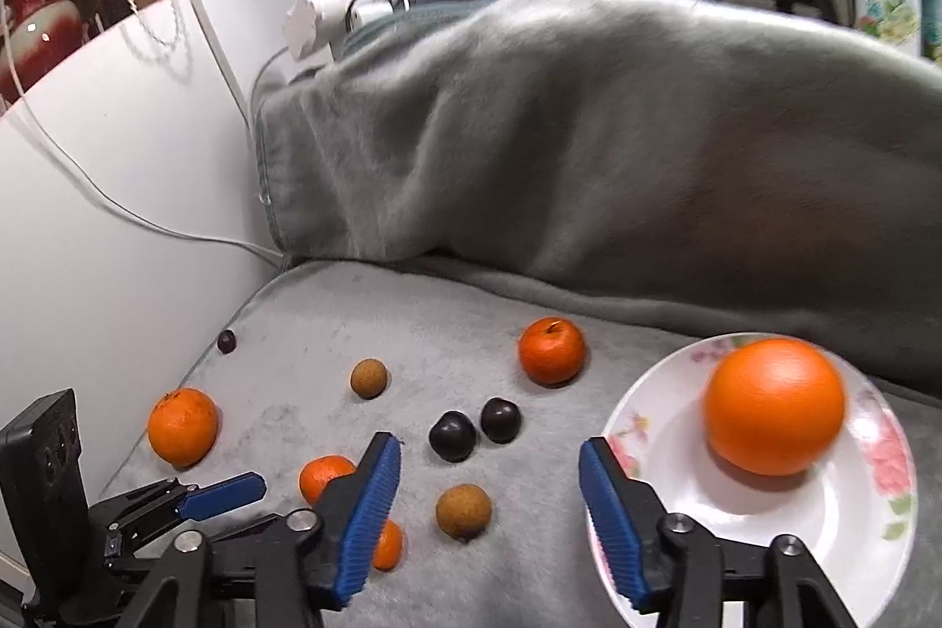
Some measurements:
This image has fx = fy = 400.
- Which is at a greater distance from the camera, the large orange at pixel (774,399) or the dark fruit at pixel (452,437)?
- The dark fruit
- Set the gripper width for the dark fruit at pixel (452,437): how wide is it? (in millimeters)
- Approximately 27 millimeters
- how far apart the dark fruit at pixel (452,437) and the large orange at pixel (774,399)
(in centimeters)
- Approximately 16.4 centimeters
